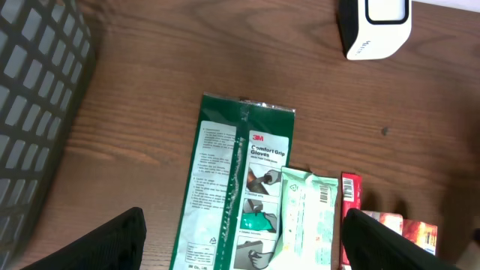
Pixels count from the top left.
(1) Compared with the jaws, is the pale green packet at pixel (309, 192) on the left or the right?
Solution: right
(2) Compared with the jaws, is the barcode at pixel (349, 191) on the left or the right?
Solution: right
(3) Still short of the barcode at pixel (349, 191) after the jaws advance 400 millimeters straight ahead? Return a boolean.
Solution: false
(4) The pale green packet — how far ahead of the fingertips along the approach axis? No need to be exact.
Solution: ~190 millimeters
